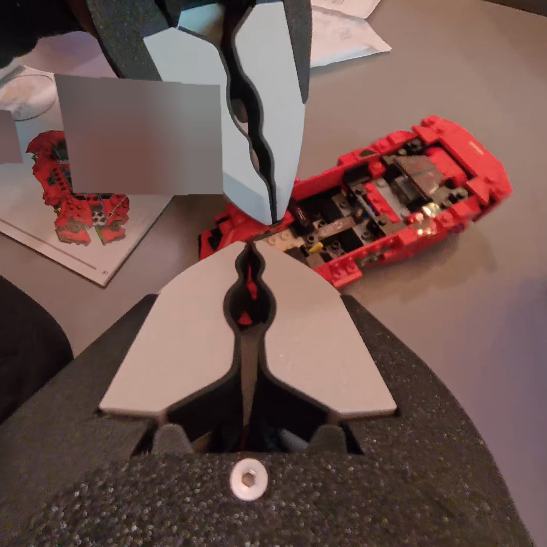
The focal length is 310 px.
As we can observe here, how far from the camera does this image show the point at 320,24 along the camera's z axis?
0.273m

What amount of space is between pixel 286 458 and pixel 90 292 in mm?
158

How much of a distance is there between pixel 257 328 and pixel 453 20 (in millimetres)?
340

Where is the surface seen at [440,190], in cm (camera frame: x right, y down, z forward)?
(9.1, -4.6, 17.6)

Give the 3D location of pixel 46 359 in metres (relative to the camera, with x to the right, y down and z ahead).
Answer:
(-0.109, 0.041, 0.143)

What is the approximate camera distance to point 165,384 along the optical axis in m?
0.068

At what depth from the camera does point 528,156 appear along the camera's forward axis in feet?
0.745

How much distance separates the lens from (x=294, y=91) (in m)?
0.140

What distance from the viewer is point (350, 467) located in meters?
0.053

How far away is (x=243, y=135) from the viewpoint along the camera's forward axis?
5.31 inches

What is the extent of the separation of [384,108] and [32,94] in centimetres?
27.2

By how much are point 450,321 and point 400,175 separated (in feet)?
0.282

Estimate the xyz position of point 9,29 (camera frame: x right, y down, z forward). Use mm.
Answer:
(-142, -131, 154)

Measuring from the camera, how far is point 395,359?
77 millimetres

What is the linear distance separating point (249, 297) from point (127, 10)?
0.127 m

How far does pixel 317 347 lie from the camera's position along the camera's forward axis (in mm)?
79

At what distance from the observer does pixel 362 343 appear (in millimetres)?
80
